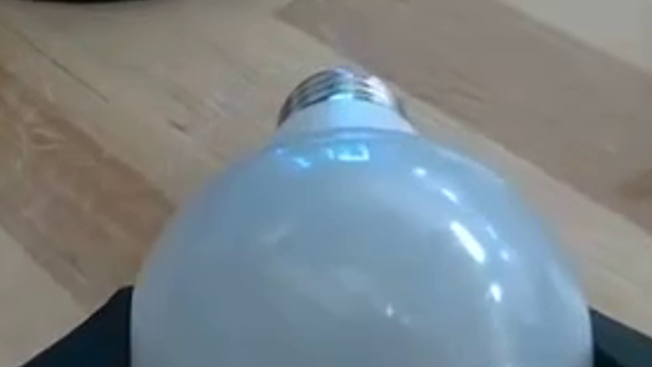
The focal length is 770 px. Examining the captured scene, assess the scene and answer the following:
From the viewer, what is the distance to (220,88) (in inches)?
7.05

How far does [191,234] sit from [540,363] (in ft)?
0.125

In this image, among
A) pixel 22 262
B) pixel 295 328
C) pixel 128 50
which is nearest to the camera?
pixel 295 328

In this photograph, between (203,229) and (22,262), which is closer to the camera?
(203,229)

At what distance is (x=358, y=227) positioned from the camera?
7.6cm

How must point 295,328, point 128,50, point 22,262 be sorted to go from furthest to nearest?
point 128,50 > point 22,262 > point 295,328

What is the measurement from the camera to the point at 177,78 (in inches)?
7.15

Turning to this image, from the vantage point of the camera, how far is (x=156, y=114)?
0.174m

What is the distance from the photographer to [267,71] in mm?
182

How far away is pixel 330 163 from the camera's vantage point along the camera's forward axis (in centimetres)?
8.1

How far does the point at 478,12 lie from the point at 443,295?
0.439ft

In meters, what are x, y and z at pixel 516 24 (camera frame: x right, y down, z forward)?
(0.047, -0.039, 0.192)

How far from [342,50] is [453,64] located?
0.088ft

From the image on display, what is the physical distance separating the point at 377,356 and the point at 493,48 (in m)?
0.128

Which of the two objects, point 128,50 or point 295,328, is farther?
point 128,50

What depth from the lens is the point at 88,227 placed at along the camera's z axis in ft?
0.507

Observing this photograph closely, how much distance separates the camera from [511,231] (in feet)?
0.269

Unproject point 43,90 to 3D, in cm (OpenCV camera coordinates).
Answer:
(-6.9, -2.3, 18.0)

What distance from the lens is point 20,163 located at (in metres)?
0.165

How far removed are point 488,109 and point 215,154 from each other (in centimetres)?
6.2

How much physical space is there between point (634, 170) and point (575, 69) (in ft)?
0.101

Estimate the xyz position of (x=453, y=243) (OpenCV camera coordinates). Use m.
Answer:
(0.013, 0.006, 0.077)
